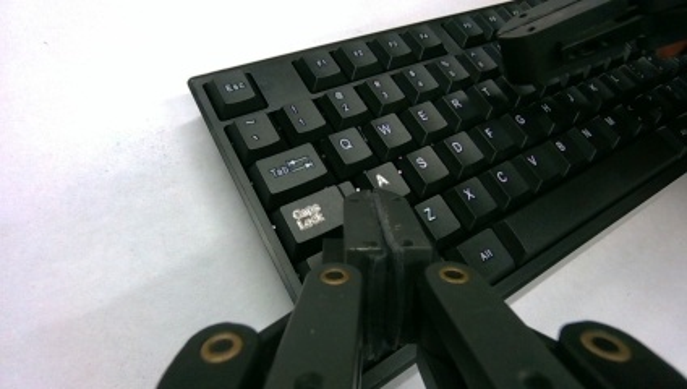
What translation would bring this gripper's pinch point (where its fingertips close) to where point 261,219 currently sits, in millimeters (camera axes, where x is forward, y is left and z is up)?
(2, 36, -1)

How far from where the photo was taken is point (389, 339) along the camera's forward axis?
0.255ft

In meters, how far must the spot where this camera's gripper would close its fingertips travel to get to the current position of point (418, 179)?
0.029

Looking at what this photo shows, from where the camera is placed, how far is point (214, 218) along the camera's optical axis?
0.131 metres

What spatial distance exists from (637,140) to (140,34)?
0.810ft

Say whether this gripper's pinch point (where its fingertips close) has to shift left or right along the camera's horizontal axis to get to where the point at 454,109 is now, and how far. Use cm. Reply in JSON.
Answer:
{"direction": "right", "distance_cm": 3.8}

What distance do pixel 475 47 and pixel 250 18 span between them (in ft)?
0.390

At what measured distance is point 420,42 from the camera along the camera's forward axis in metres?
0.165

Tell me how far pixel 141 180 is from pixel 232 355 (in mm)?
105

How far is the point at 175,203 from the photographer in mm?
131

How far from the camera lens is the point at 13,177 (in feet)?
0.408

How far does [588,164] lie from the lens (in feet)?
0.512

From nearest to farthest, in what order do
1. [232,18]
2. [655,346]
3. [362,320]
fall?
[362,320] → [655,346] → [232,18]

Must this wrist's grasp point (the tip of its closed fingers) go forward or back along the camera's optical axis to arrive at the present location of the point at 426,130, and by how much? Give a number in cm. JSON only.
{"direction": "forward", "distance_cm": 2.8}

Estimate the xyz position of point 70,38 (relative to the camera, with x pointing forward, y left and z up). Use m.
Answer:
(0.159, 0.125, 0.072)

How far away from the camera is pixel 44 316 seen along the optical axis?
0.106m

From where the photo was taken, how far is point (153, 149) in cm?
14.0

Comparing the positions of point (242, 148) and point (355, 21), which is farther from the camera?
point (355, 21)

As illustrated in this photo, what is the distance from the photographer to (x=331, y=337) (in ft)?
0.173

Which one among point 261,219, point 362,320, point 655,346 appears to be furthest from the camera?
point 655,346

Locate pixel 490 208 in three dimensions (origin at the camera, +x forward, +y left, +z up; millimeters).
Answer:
(131, -55, -5)

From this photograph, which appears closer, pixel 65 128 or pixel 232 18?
pixel 65 128

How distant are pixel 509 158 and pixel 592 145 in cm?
4.1

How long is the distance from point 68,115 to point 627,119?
25.0 centimetres

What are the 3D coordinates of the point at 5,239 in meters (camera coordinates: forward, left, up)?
(0.114, 0.110, -0.014)

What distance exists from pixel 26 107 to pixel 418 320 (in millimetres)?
167
